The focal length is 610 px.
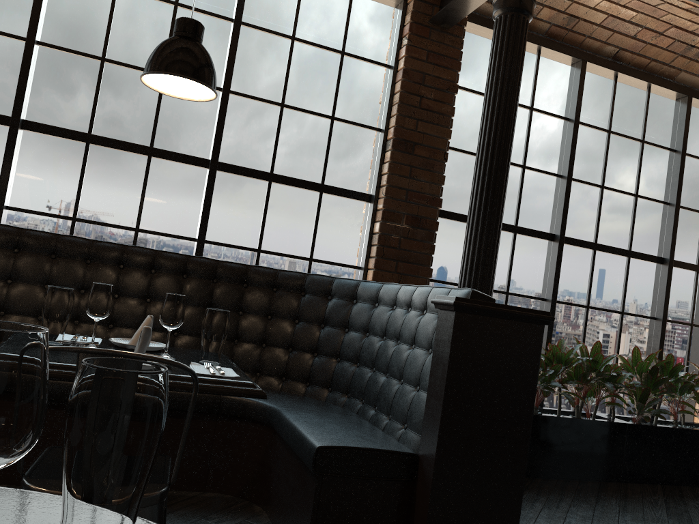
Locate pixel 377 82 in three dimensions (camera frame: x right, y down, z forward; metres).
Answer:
(0.21, -1.38, 4.65)

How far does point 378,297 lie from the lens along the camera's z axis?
340 cm

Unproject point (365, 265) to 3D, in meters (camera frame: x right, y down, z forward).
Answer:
(0.12, 0.02, 4.52)

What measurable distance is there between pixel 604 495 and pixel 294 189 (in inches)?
121

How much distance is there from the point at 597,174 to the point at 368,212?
2216 millimetres

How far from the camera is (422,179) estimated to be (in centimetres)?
455

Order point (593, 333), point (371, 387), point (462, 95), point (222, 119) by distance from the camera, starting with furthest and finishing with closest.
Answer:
point (593, 333), point (462, 95), point (222, 119), point (371, 387)

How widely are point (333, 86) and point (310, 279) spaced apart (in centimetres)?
166

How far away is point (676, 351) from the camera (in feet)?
18.5

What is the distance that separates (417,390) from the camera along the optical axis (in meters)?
2.69

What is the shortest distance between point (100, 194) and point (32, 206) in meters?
0.41

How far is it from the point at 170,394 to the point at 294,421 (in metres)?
0.72

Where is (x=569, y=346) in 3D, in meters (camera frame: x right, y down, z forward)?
(1.80, 0.69, 4.96)

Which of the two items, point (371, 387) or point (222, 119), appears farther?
point (222, 119)

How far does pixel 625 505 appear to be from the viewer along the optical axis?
4.05m

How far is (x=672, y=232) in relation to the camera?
5542mm

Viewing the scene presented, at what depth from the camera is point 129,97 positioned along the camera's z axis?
4.05 metres

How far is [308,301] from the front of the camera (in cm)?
365

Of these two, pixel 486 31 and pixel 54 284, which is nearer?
pixel 54 284

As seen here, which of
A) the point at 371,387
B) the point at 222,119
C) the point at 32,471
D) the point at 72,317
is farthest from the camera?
the point at 222,119

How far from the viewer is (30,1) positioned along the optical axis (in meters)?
3.86

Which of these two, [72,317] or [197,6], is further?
[197,6]

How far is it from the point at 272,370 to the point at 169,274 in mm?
829
